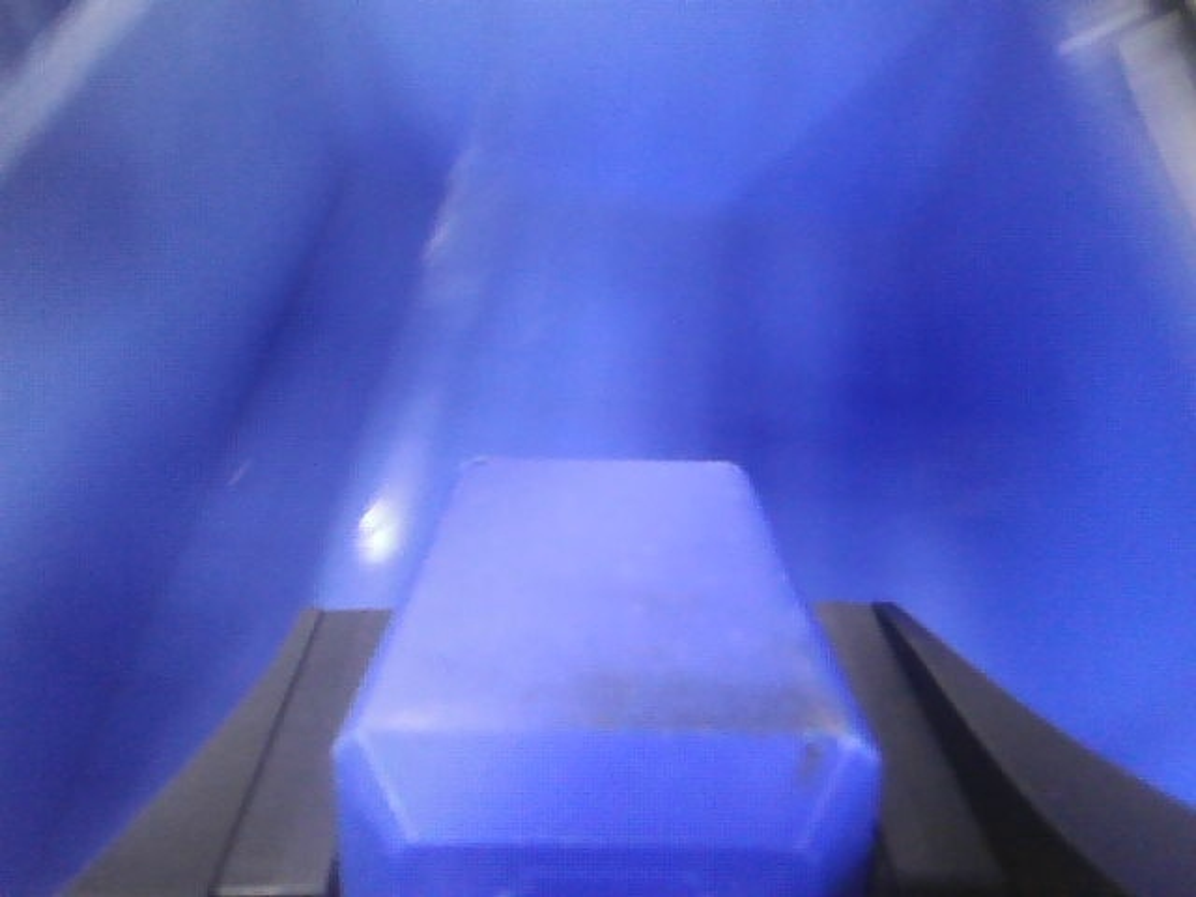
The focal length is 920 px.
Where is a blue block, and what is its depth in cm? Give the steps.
Position in the image: (604, 705)
Edge pixels: (369, 679), (840, 679)
Size in the image = 840 - 369 = 471 px
Actual size: about 3.8 cm
Depth = focal length * actual size / size in the image = 920 * 3.8 / 471 = 7.4 cm
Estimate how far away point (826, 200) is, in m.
0.492
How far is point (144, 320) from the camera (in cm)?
32.2
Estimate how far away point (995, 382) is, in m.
0.368
